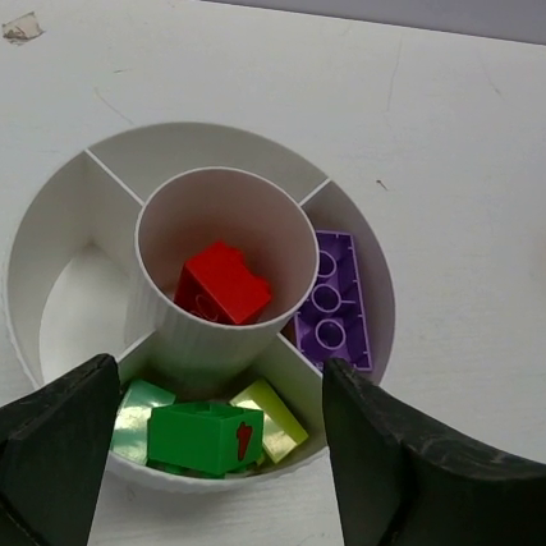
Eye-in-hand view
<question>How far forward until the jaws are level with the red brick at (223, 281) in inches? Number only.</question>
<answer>1.9</answer>
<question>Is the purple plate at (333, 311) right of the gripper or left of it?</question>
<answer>right</answer>
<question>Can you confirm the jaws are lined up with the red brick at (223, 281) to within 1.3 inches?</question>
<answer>Yes.</answer>
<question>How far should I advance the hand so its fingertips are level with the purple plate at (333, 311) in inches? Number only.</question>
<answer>2.0</answer>
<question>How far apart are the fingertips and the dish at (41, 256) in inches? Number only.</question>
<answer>4.1</answer>
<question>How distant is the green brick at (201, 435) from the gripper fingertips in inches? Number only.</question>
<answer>1.5</answer>
